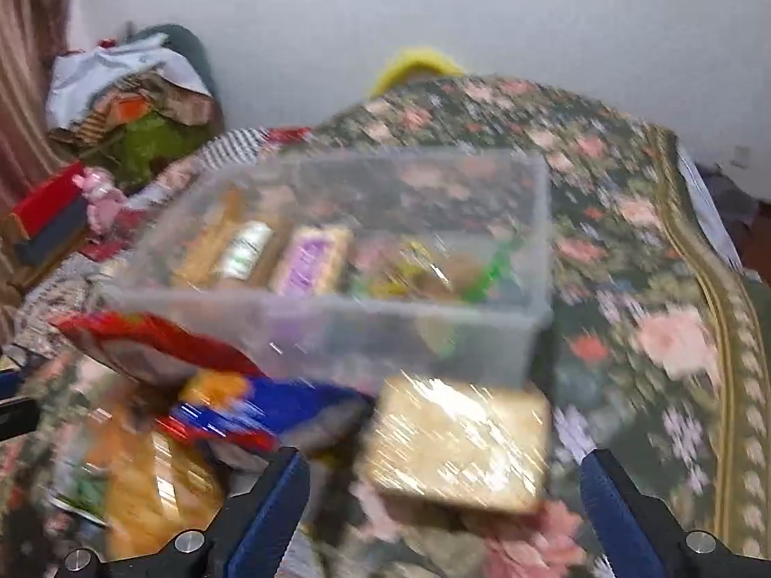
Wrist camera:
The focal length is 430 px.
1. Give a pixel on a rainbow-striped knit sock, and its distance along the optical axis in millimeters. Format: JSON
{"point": null, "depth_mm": null}
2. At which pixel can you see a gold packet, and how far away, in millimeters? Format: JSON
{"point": [459, 444], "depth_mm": 176}
